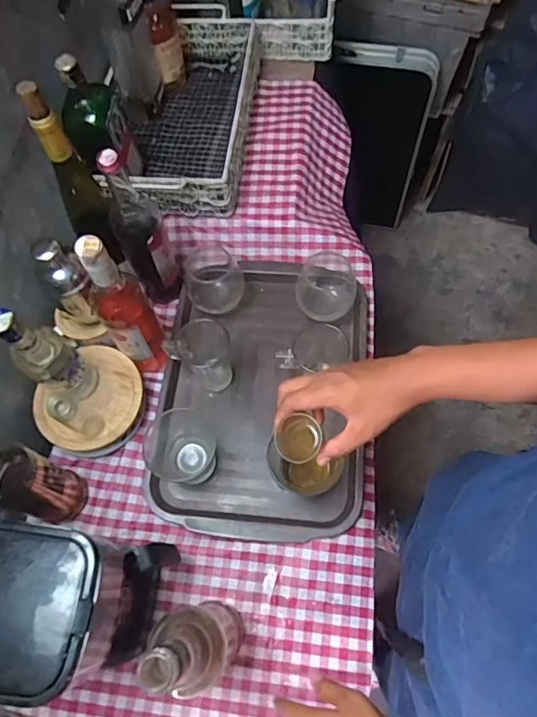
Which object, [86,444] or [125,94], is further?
[125,94]

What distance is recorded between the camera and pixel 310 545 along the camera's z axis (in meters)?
0.65

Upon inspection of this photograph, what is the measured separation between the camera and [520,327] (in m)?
1.50

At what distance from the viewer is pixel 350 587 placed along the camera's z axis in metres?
0.64

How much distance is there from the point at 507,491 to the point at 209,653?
29.9cm

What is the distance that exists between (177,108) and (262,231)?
322mm

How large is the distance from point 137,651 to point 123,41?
881 mm

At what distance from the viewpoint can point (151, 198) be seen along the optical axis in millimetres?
789

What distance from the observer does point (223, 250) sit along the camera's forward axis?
2.675ft

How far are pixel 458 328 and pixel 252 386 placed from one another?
3.256 ft

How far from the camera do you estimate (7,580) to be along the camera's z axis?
424 mm

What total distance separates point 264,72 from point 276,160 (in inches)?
8.80

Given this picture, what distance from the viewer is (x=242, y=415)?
74.4cm

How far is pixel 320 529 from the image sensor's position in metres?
0.65

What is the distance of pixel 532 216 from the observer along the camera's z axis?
156.8cm

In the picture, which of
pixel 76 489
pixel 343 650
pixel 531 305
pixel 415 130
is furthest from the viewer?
pixel 531 305

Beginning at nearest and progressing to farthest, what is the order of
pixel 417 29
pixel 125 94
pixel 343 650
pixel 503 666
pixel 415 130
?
pixel 503 666 → pixel 343 650 → pixel 125 94 → pixel 417 29 → pixel 415 130

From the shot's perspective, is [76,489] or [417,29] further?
[417,29]

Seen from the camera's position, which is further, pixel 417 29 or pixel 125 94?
pixel 417 29

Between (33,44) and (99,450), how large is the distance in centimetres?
55.9

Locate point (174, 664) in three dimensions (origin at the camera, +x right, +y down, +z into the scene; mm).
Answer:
(-71, 231, 373)

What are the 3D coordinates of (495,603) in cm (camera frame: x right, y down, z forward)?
(14.2, 15.4, 31.0)

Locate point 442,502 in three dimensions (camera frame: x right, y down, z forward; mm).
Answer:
(183, 152, 519)
